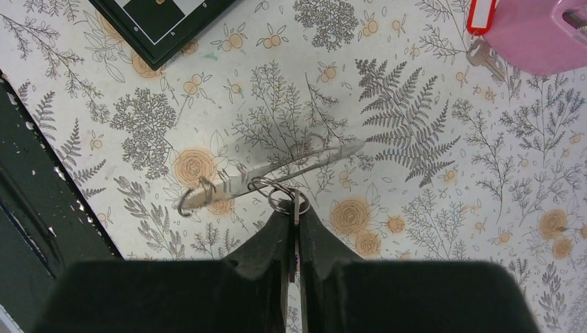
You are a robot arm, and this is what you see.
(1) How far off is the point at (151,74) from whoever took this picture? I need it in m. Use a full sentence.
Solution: The point at (151,74) sits 0.273 meters from the camera.
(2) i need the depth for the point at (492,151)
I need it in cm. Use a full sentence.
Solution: From where the picture was taken, the point at (492,151) is about 33.8 centimeters away.
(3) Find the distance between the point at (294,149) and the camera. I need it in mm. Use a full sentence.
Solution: From where the picture was taken, the point at (294,149) is about 306 millimeters away.
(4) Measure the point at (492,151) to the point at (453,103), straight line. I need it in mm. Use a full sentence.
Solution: The point at (453,103) lies at a distance from the point at (492,151) of about 77 millimeters.
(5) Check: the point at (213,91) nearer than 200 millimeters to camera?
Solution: No.
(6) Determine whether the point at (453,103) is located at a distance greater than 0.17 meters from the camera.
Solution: Yes.
